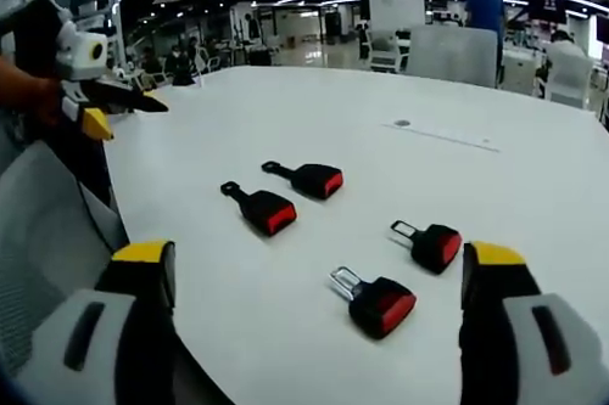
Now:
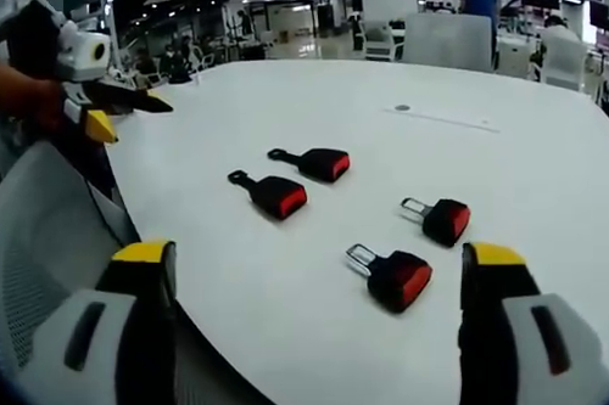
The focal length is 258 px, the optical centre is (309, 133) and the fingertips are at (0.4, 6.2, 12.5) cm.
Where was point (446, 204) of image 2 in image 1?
[437, 230]
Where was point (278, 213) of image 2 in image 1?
[266, 229]
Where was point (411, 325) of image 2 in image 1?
[391, 352]
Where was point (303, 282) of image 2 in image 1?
[286, 302]
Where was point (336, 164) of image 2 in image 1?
[329, 182]
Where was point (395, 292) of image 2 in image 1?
[376, 319]
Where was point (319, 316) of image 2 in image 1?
[299, 337]
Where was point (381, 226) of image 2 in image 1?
[369, 249]
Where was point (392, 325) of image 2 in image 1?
[372, 351]
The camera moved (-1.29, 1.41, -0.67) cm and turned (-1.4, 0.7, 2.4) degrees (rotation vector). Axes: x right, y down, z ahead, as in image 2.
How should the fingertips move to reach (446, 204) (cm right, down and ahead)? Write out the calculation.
Same point in image 1: (437, 230)
Lens distortion: too large to triangulate
Estimated depth ~ 25.9 cm
Right of the camera ~ 15.8 cm
Down from the camera ~ 8.3 cm
Offset = (right, down, depth) - fingertips = (15.8, 8.3, 25.9) - (0.4, 6.2, 12.5) = (15.4, 2.1, 13.4) cm
Is that point where the fingertips would close? no
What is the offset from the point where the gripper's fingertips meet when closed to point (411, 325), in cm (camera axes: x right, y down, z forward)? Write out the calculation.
Same point in image 1: (391, 352)
Lens distortion: noticeable, but triangulation still works here
Corrected for the turn = (391, 352) rotated by (1.4, -0.7, -2.4) degrees = (395, 337)
Parallax in x = 395 - 411 = -16 px
Pixels from centre = 395 - 309 = 86 px
Depth = (focal length * move right - pixels from centre * move ahead) / parallax = (258 * (-1.29) - 86 * (-0.67)) / (-16) = (-332.82 - (-57.62)) / (-16) = -275.2 / (-16) = 17.2 cm
Right of the camera ~ 9.2 cm
Down from the camera ~ 17.5 cm
Offset = (right, down, depth) - fingertips = (9.2, 17.5, 17.2) - (0.4, 6.2, 12.5) = (8.8, 11.3, 4.7) cm
Is that point where the fingertips would close? no
